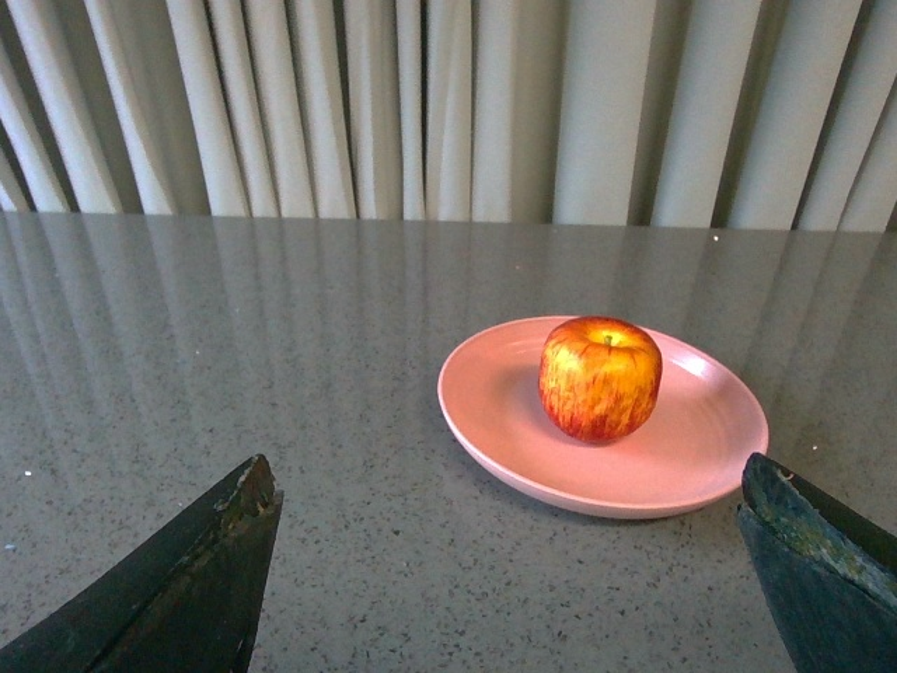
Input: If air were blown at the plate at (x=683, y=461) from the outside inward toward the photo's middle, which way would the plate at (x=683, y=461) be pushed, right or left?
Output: Left
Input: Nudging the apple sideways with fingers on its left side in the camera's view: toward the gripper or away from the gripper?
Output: Away from the gripper
